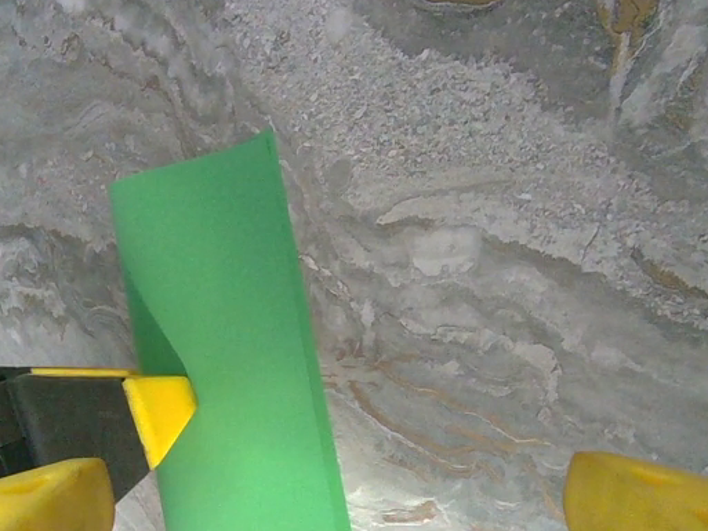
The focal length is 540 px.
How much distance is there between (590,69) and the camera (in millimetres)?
150

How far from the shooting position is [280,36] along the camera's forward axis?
213mm

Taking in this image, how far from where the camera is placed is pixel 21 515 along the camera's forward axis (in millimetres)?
68

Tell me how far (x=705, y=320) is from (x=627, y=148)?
0.048 meters

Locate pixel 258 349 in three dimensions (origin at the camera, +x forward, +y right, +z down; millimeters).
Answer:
(226, -40, 36)

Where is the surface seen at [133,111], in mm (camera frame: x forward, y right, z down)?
(273, -114, -79)

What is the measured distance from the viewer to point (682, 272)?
13.9 centimetres

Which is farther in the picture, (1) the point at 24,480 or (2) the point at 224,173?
(2) the point at 224,173

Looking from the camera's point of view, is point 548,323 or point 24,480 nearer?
point 24,480

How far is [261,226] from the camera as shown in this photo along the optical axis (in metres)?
0.223

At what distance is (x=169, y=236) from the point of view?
0.849ft

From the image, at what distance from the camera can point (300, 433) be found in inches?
8.46

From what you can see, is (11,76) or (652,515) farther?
(11,76)

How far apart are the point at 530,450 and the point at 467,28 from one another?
0.429 ft

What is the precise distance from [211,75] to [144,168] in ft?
0.211

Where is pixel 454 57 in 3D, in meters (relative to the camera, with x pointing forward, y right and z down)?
(0.172, 0.032, -0.066)

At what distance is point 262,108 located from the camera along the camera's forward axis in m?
0.220

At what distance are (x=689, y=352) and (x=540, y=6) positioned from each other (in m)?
0.103

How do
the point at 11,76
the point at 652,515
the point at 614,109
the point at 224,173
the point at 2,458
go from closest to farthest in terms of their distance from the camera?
the point at 652,515, the point at 614,109, the point at 2,458, the point at 224,173, the point at 11,76

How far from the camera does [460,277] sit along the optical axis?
6.84 inches

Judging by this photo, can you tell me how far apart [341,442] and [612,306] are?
10.9 cm

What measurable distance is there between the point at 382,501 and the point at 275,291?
9.0 cm

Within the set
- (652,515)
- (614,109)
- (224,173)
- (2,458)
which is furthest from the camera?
(224,173)
